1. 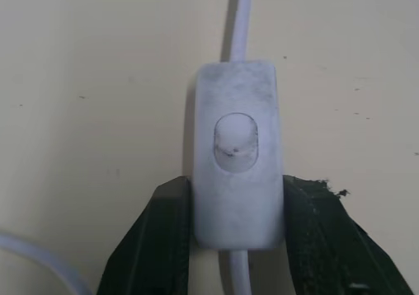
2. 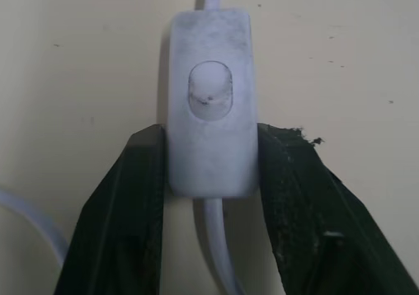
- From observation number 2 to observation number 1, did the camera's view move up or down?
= up
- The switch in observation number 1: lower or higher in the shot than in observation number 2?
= lower
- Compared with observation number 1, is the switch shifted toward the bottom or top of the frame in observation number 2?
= top
